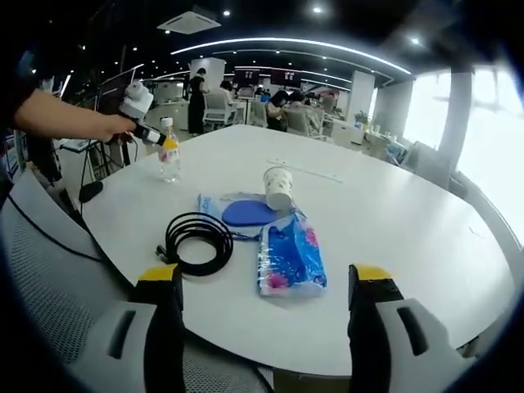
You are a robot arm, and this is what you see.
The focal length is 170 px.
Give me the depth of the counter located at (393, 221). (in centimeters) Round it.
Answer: ~40 cm
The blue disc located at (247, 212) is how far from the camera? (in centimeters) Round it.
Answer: ~36 cm
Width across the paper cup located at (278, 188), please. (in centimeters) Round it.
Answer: ~6 cm
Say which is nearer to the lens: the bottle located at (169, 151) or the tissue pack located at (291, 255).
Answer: the tissue pack
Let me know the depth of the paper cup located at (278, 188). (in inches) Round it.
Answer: ~14 in
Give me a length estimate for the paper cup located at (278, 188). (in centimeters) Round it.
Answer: ~10 cm
